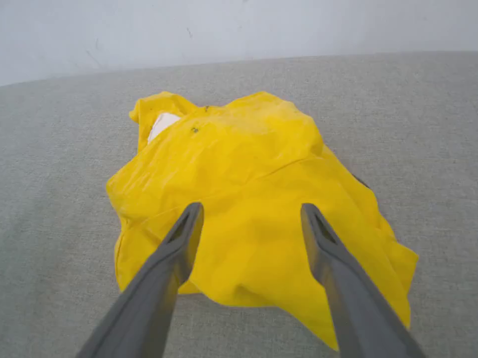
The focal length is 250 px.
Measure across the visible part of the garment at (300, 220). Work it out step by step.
Physical span: about 21.2 cm
Opposite edges: (119, 170), (412, 252)
Apparent span = sqrt((412 - 119)^2 + (252 - 170)^2) = 304 px
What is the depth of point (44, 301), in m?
0.193
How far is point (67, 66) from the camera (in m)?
0.616
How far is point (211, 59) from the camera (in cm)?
54.7
